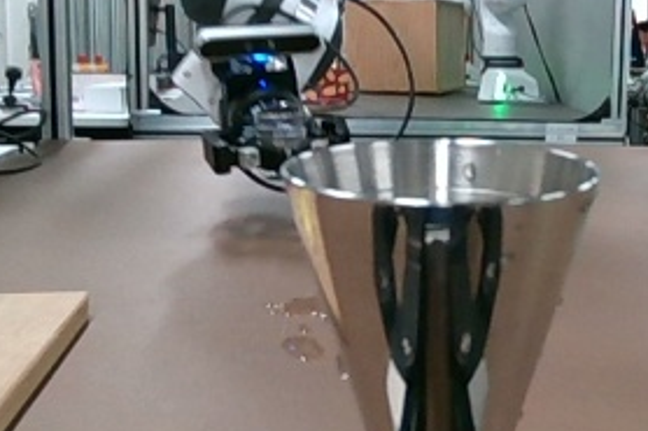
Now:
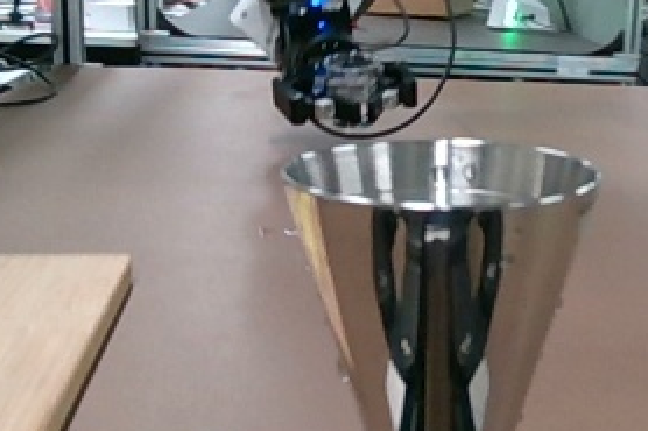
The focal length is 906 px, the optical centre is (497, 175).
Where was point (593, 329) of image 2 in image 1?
[547, 350]
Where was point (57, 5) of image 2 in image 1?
[46, 84]
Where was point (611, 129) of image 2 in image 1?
hidden
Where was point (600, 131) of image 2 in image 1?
hidden
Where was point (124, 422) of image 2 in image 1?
out of view
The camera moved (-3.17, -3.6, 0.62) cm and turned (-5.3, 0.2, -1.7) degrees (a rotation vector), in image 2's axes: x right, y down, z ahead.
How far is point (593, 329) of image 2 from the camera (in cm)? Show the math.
Same point in image 1: (547, 350)
Lens distortion: small
Corrected for the turn = (547, 350) rotated by (5.3, -0.2, 1.7) degrees = (539, 266)
Parallax in y = 266 - 329 = -63 px
Pixels from centre = 266 - 175 = 91 px
Depth = (focal length * move down - pixels from centre * move ahead) / parallax = (906 * (-3.6) - 91 * 0.62) / (-63) = (-3261.6 - 56.42) / (-63) = -3318.02 / (-63) = 52.7 cm
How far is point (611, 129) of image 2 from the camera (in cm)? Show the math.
Same point in image 1: hidden, so can't triangulate
Depth ≈ 120.5 cm
